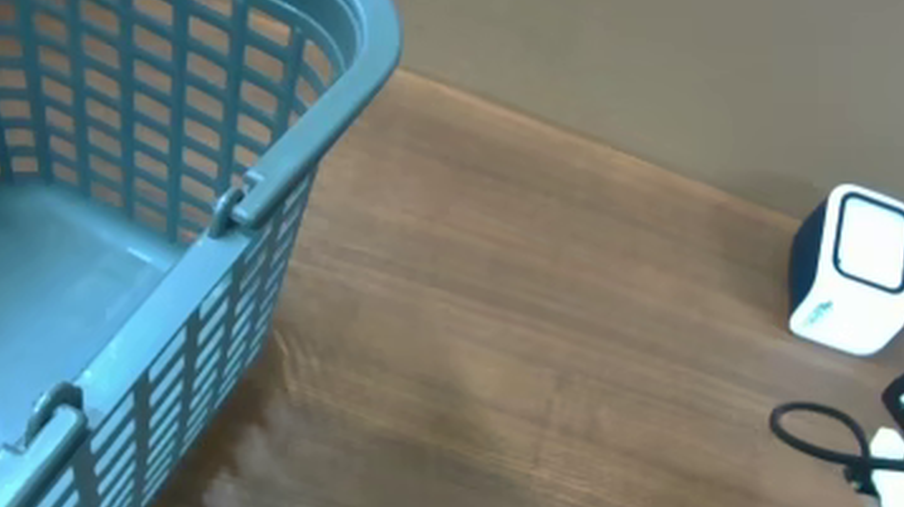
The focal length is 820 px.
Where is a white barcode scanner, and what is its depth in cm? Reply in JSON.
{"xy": [857, 245], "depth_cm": 70.1}
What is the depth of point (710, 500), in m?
0.611
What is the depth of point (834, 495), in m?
0.641
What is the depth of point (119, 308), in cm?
56.6
